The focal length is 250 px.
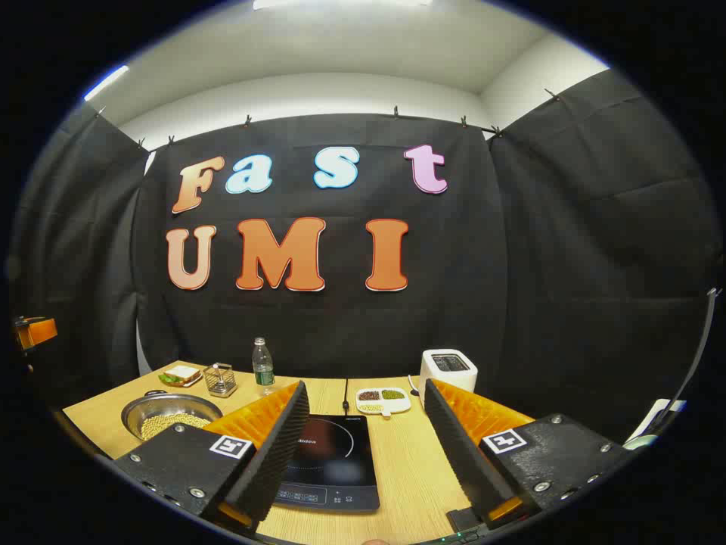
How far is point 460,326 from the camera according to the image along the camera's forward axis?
0.943 meters

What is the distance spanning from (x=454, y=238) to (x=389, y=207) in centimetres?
31.2

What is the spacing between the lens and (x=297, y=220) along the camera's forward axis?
954mm

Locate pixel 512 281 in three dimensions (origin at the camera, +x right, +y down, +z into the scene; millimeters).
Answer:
(670, 41, 949)

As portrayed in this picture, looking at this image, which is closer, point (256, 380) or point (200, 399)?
point (200, 399)

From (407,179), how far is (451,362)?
34.03 inches

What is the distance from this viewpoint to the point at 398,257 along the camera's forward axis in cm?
96.6

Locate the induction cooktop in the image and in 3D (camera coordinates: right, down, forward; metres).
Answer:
(330, 454), at (-0.063, 0.398, 0.344)

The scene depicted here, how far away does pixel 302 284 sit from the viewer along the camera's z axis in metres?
0.928

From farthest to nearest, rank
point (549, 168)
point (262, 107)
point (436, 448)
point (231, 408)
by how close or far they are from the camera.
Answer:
point (262, 107) → point (549, 168) → point (231, 408) → point (436, 448)

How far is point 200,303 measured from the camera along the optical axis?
2.838 feet

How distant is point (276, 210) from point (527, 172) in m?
1.189

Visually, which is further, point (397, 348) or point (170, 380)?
point (397, 348)

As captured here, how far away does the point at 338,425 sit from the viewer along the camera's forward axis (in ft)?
1.490

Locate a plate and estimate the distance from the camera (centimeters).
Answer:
(196, 379), 62.9 centimeters

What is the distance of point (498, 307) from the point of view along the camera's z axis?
944 millimetres

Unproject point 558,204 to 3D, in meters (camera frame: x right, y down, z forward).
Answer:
(0.816, -0.327, 0.739)

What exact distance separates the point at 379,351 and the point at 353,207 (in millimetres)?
678

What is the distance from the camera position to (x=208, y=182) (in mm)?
907
